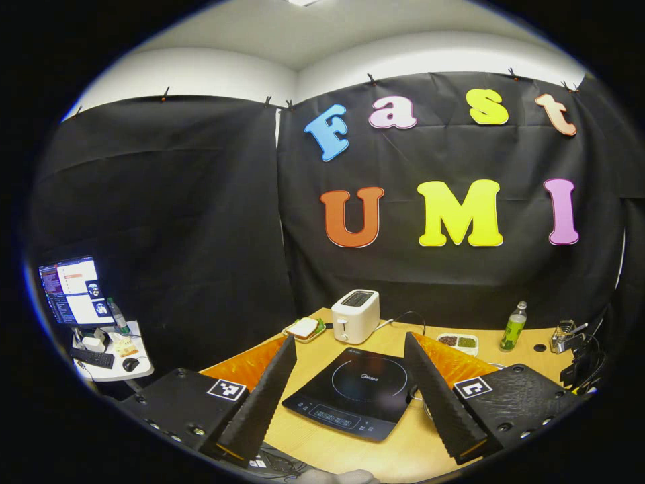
Is it the case that point (x=333, y=286) is closer to the camera than point (x=506, y=244)? (Y/N)
N

Give me the range from the camera to point (x=284, y=310).
About 110.2 cm from the camera.

How far does point (x=390, y=189) lie from the point of view of this shot?
Roughly 82.8 cm from the viewpoint.

Compute the depth of point (x=361, y=123) in camera coordinates.
Point (x=361, y=123) sits about 84.4 cm away.

